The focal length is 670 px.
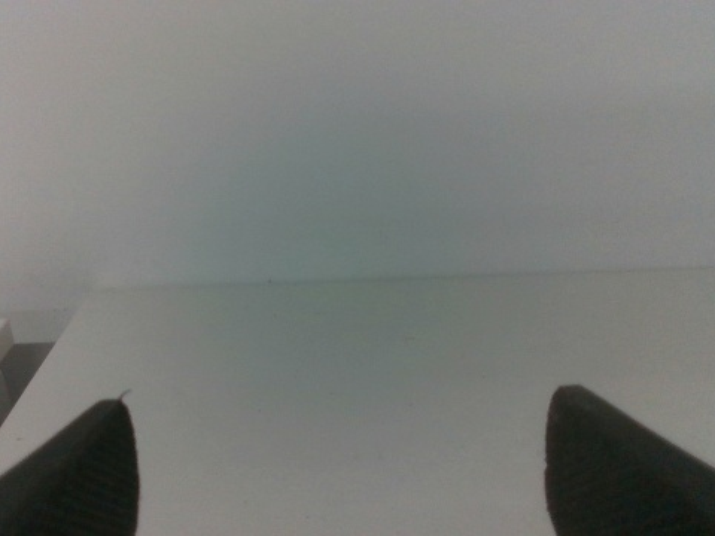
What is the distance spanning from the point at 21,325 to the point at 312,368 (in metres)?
0.337

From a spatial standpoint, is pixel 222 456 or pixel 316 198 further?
pixel 316 198

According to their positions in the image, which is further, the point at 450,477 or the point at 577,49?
the point at 577,49

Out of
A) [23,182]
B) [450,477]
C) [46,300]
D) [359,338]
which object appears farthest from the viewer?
[46,300]

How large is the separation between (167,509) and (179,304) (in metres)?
0.268

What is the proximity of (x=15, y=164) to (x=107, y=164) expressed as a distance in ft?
0.269

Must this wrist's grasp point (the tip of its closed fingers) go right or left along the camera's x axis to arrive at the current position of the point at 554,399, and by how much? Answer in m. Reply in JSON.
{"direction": "right", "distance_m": 0.035}

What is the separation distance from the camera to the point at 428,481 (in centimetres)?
39.7

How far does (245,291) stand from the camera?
63.9 centimetres

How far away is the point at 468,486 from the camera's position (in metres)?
0.392

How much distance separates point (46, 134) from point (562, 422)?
0.582 meters

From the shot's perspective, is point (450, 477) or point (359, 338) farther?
point (359, 338)

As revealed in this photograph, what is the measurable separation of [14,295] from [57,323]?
0.159 ft

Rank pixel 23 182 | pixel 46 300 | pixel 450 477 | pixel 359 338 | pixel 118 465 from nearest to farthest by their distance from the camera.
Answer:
pixel 118 465
pixel 450 477
pixel 359 338
pixel 23 182
pixel 46 300

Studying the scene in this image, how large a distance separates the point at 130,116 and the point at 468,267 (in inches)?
13.48

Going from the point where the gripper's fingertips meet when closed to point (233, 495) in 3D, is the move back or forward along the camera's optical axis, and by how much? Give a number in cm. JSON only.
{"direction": "forward", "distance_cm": 26.8}

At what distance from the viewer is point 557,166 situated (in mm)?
623

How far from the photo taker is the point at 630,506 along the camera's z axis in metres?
0.091

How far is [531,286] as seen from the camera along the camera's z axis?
2.084ft

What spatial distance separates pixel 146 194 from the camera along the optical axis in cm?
61.3

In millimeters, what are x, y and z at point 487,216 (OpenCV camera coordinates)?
(122, -48, 641)

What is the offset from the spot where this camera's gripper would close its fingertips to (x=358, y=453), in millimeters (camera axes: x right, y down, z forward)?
(2, 86, 301)

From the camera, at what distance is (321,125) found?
596 mm

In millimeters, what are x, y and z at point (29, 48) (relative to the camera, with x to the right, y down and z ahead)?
(-274, -184, 555)

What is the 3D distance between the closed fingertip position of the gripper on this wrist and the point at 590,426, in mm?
40

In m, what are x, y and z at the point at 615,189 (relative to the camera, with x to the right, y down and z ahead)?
(0.238, -0.072, 0.636)

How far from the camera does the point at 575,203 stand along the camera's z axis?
2.099 ft
